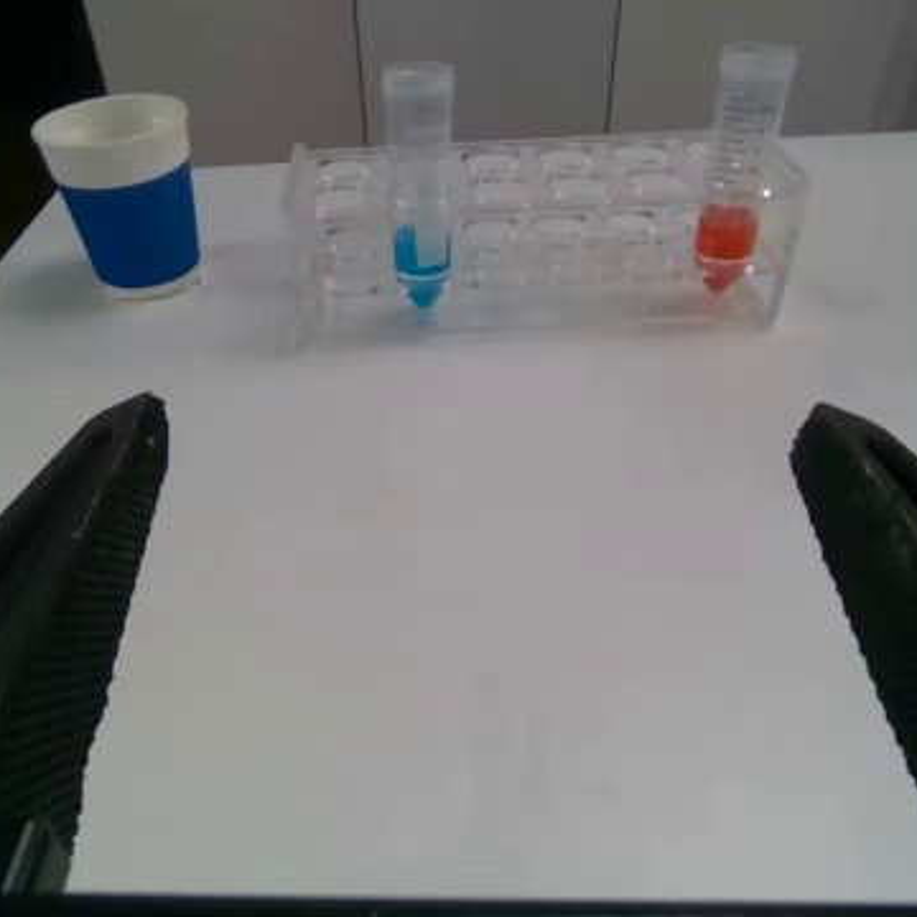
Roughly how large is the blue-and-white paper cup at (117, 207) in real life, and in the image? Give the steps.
True size ≈ 10.7 cm
Edge pixels: (108, 98), (125, 296)
Size in pixels = sqrt((125 - 108)^2 + (296 - 98)^2) = 199 px
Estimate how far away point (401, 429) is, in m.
0.362
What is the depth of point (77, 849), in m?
0.229
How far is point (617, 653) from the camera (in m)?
0.267
